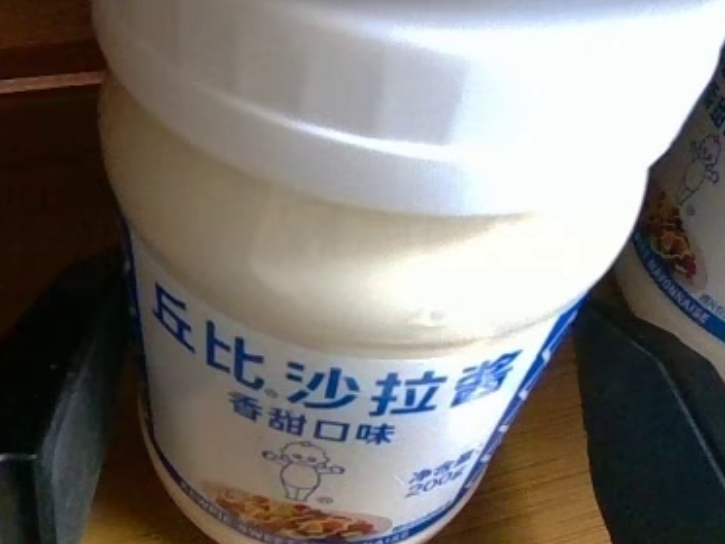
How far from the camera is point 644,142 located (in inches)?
2.43

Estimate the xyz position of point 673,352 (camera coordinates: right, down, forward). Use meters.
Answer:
(0.036, 0.009, 0.092)

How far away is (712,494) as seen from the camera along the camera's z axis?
0.078 meters

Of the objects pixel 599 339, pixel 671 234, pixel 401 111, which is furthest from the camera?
pixel 671 234

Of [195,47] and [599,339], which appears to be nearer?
[195,47]

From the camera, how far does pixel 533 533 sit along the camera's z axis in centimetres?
12.4

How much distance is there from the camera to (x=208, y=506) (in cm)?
9.8

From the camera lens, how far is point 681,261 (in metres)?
0.138

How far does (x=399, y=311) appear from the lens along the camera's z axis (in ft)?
0.217

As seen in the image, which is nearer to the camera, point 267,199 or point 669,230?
point 267,199

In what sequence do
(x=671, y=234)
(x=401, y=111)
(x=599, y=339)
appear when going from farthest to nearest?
(x=671, y=234), (x=599, y=339), (x=401, y=111)

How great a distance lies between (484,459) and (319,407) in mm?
33

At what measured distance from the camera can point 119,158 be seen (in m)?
0.069

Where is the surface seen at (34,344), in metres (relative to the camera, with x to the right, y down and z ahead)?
(-0.034, 0.008, 0.079)

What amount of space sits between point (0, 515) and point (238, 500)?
3.2 centimetres

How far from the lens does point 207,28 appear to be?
0.052 metres

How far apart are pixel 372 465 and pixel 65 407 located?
3.3 cm

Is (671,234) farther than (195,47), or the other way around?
(671,234)

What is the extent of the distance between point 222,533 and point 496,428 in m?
0.038

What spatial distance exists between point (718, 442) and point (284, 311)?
0.154 ft

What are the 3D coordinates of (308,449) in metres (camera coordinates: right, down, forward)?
(-0.006, 0.019, 0.084)

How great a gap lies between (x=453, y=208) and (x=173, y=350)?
3.7 centimetres

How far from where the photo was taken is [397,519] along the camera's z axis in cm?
9.7
